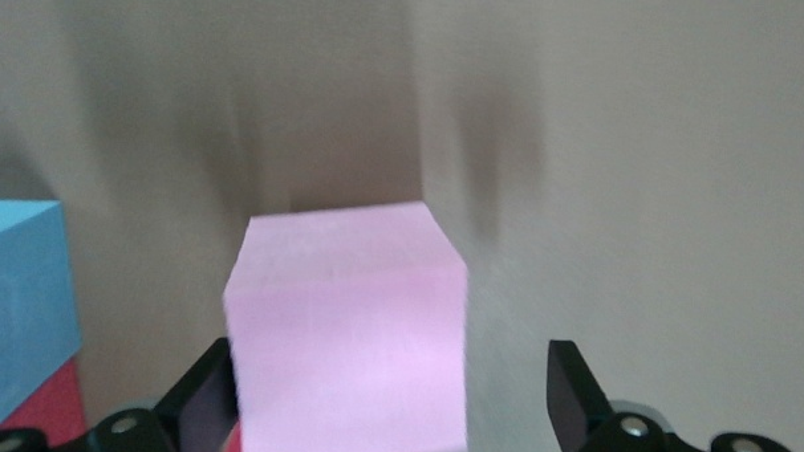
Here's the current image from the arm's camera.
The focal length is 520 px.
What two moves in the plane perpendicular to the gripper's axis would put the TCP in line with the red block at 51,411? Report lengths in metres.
0.128 left, 0.026 down
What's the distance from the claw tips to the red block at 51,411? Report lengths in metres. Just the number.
0.132
